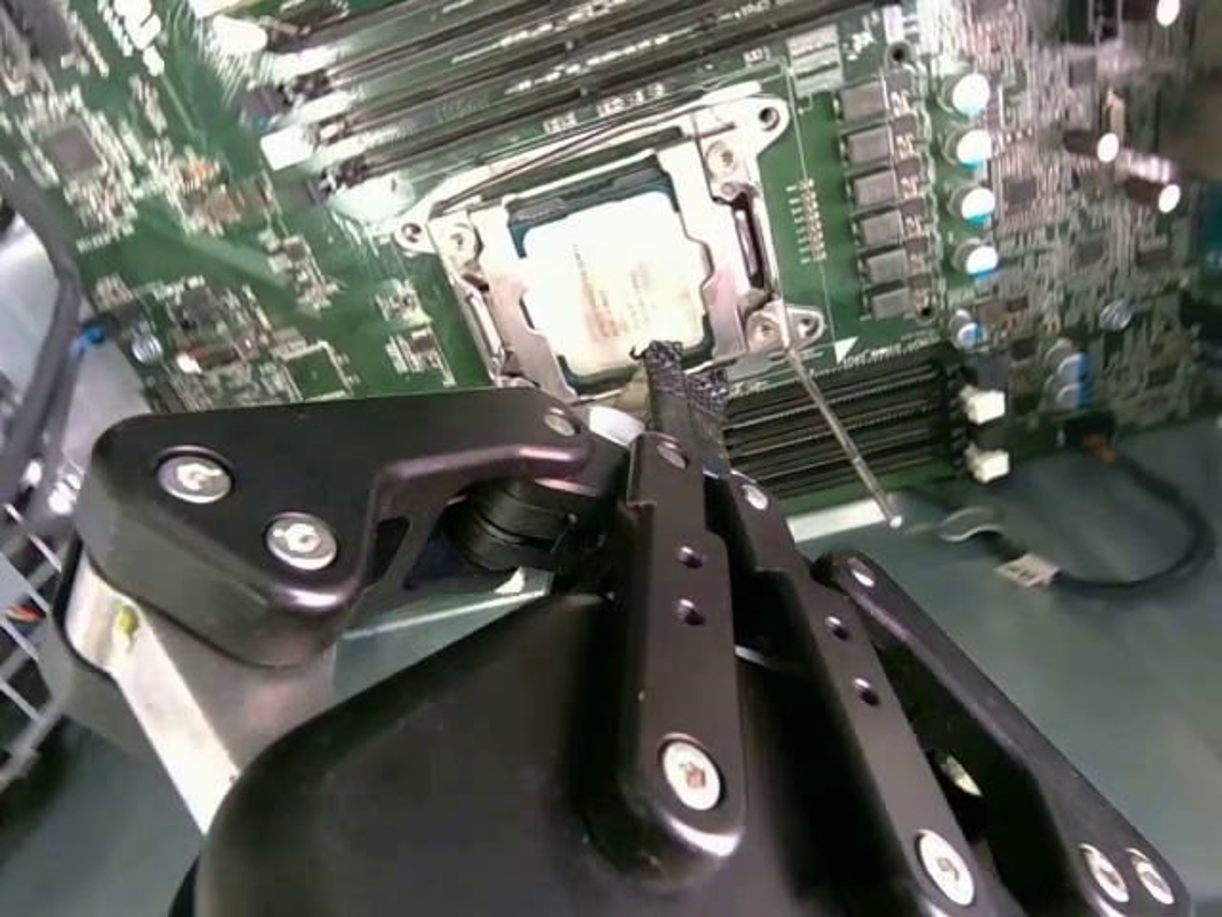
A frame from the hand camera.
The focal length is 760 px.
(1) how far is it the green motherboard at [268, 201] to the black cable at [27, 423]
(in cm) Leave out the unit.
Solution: 7.8
